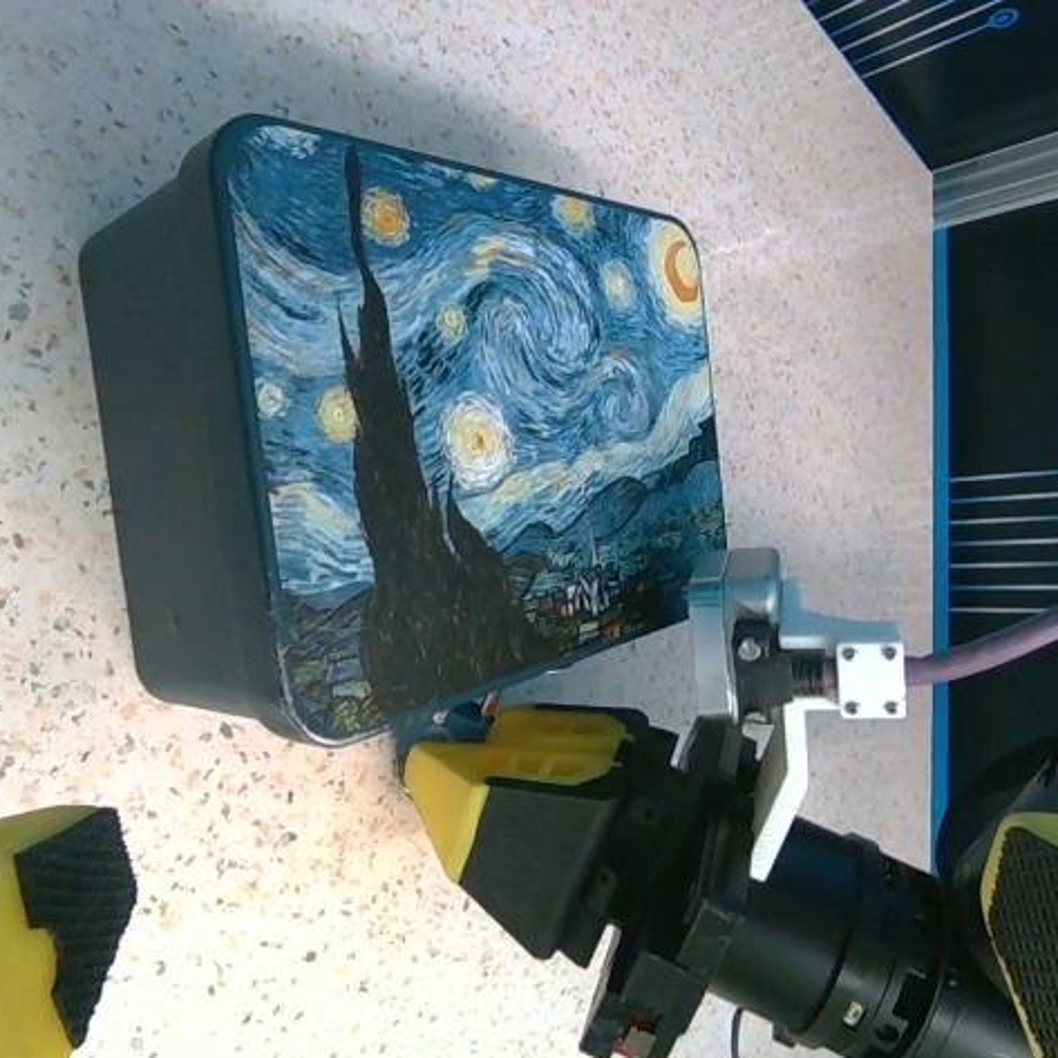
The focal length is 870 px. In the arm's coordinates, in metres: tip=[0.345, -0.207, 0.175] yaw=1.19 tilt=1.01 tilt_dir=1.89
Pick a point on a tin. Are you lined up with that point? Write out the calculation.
Tin: at (473, 426)
Where the gripper would land if lowered vertically: (7, 732)
Offset right in the image ≈ 0.072 m
Offset up in the image ≈ 0.073 m
Image right, in the arm's axes = (cos(yaw), sin(yaw)) = (cos(1.19), sin(1.19)) = (0.372, 0.928)
Image up, in the arm's axes = (-sin(yaw), cos(yaw)) = (-0.928, 0.372)
Move = offset right × image right + offset up × image up = 0.072 × (0.372, 0.928) + 0.073 × (-0.928, 0.372) = (-0.041, 0.094) m
New position = tip + move = (0.345, -0.207) + (-0.041, 0.094) = (0.304, -0.113) m
Length of the move = √((-0.041)² + 0.094²) = 0.103 m
Lined up (within 0.02 m)? 0.103 ≥ 0.02, so no
